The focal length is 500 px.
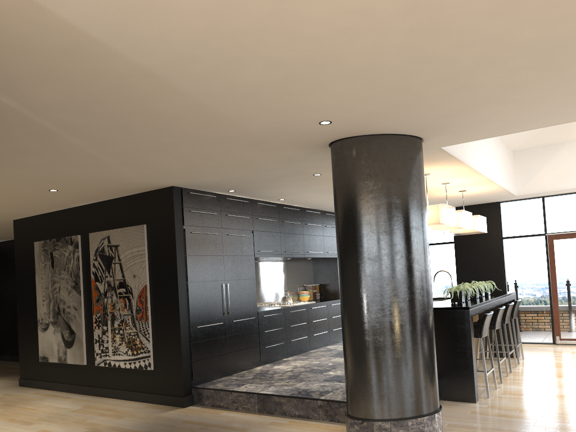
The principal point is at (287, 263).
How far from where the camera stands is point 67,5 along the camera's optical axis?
2135mm

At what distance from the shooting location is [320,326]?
8926 mm

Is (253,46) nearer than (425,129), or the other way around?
(253,46)

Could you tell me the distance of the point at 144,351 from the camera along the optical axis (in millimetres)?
6421

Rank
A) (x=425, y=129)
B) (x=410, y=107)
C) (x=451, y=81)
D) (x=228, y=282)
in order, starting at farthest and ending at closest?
(x=228, y=282) > (x=425, y=129) > (x=410, y=107) > (x=451, y=81)

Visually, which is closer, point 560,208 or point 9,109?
point 9,109

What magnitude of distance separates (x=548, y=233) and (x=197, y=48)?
8426 millimetres

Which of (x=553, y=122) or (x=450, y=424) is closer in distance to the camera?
(x=553, y=122)

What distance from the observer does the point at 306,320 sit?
8.54 m

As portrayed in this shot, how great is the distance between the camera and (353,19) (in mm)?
2396

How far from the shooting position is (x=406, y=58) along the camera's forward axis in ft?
9.42

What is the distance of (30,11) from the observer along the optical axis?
217cm

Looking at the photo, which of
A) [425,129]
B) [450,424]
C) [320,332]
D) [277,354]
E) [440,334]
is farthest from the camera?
[320,332]

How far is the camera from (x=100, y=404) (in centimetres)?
649

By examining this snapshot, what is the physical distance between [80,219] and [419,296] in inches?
201

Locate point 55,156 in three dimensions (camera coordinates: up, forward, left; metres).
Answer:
(0.97, 4.52, 2.12)

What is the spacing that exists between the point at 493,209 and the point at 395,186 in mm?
6033

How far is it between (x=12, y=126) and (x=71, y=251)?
389 centimetres

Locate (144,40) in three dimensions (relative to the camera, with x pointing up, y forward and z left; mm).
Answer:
(1114, 2478, 714)

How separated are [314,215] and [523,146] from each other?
3891 mm

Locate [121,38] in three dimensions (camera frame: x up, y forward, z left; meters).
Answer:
(1.11, 2.45, 0.82)

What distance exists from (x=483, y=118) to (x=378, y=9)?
217 cm

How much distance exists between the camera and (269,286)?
8876mm
